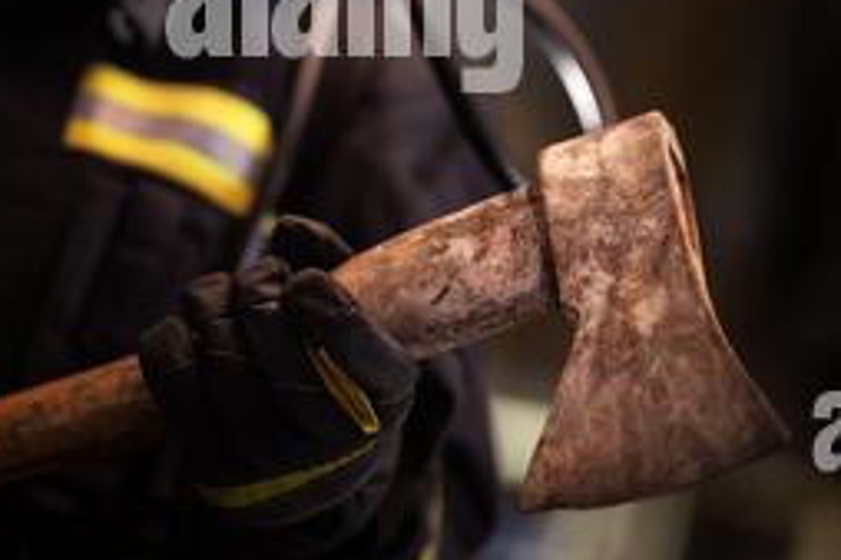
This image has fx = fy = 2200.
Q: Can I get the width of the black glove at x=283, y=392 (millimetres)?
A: 122
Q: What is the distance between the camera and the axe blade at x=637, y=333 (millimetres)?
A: 889
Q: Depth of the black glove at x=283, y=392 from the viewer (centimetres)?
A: 91.8
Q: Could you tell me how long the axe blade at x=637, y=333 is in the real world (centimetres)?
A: 14.9
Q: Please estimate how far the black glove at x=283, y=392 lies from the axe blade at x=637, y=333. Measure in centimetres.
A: 15.0
